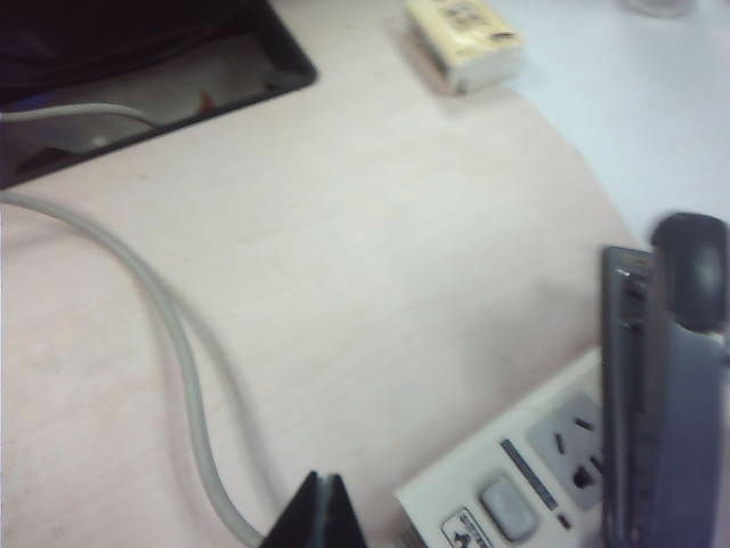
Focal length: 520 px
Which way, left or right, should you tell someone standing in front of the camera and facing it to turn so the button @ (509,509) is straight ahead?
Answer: left
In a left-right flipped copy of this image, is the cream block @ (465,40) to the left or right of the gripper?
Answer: left
